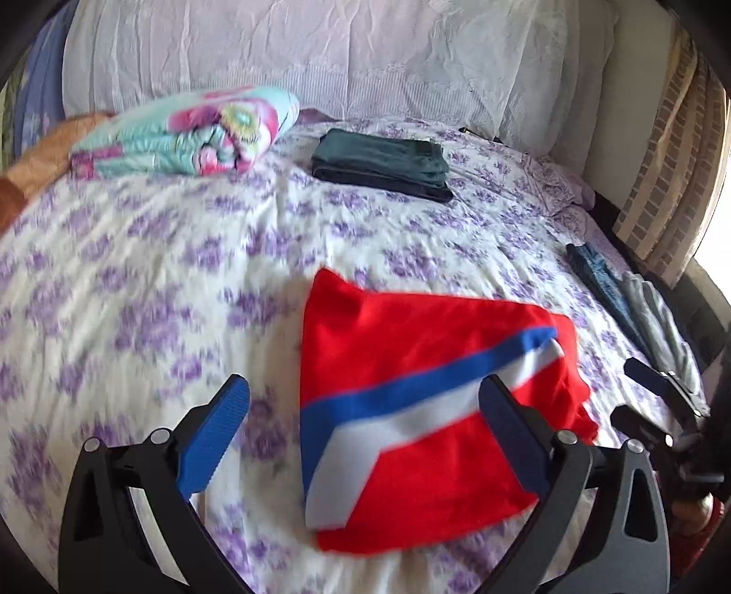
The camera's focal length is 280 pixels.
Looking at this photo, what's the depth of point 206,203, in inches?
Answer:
Looks like 11.4 in.
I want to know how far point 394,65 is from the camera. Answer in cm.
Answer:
Roughly 56.2 cm.
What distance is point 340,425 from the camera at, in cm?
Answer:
13.6 cm or so.
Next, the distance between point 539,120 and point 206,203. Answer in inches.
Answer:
I get 37.2 in.
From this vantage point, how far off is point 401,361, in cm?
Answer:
Maybe 17.2 cm.
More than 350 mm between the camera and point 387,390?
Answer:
no
